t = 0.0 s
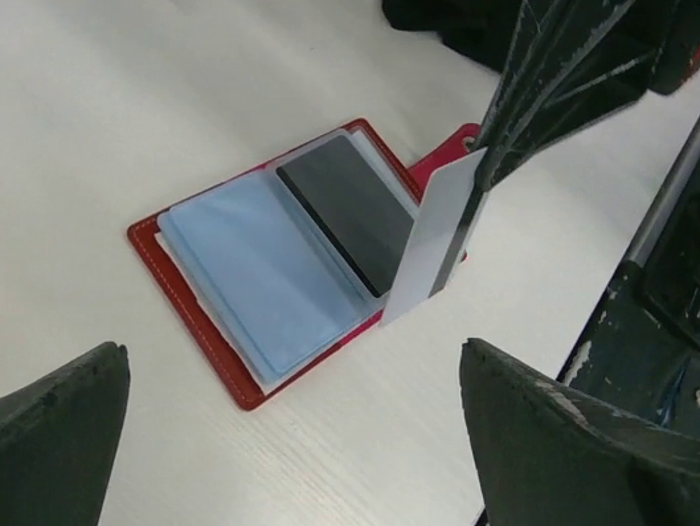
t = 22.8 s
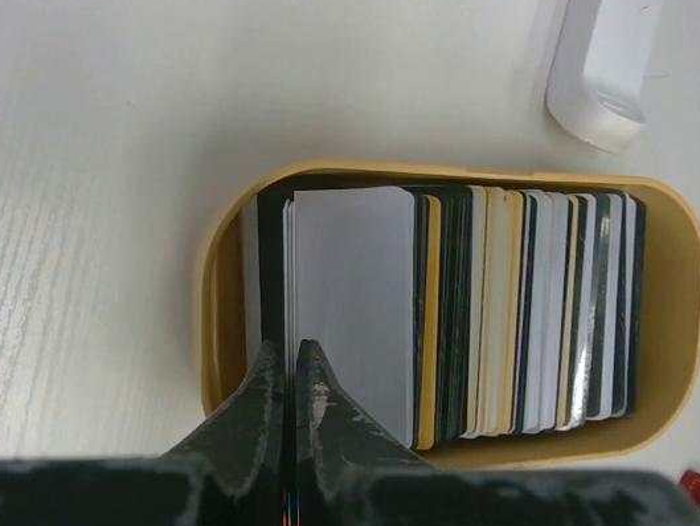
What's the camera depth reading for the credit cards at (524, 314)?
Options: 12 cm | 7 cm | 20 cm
20 cm
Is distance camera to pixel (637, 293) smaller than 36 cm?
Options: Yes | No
Yes
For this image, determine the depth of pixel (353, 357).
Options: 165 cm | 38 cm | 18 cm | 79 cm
18 cm
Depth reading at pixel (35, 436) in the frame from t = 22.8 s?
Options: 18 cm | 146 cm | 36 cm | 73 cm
18 cm
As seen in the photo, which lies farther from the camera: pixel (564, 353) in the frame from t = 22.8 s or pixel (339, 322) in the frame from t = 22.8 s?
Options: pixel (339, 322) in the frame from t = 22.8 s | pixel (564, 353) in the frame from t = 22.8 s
pixel (564, 353) in the frame from t = 22.8 s
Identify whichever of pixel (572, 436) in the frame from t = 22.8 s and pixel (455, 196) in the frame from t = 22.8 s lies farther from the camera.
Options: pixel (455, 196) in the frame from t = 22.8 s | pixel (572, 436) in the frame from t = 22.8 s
pixel (572, 436) in the frame from t = 22.8 s
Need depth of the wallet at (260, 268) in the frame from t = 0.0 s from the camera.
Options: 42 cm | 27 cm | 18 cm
27 cm
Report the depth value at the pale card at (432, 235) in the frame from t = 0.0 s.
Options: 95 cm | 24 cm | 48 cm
24 cm
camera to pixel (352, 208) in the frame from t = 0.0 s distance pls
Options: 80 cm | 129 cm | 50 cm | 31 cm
31 cm
